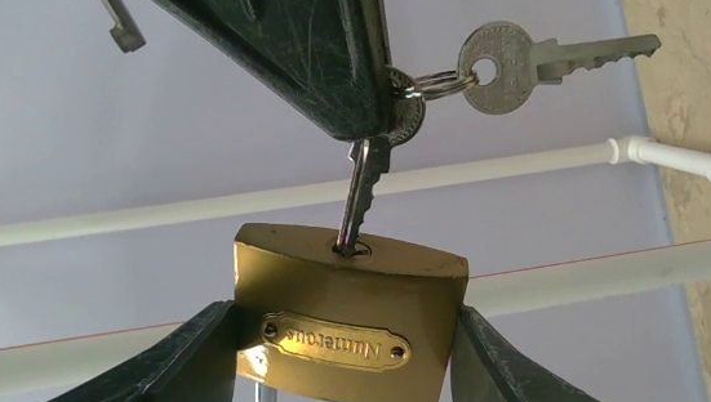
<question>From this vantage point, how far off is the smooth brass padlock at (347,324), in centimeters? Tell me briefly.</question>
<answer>13.0 centimeters from the camera.</answer>
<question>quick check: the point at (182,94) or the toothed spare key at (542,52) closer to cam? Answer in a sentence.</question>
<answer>The toothed spare key at (542,52) is closer to the camera.</answer>
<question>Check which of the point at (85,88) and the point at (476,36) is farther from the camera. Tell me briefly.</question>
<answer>Looks like the point at (85,88).</answer>
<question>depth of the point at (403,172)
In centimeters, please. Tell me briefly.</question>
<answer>Depth: 69.7 centimeters.</answer>
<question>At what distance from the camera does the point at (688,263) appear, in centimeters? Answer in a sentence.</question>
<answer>That's 32.0 centimeters.</answer>
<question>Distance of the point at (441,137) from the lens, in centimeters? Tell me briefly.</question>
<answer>Around 71.6 centimeters.</answer>
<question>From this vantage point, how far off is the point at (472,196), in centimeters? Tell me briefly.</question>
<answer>About 70.7 centimeters from the camera.</answer>
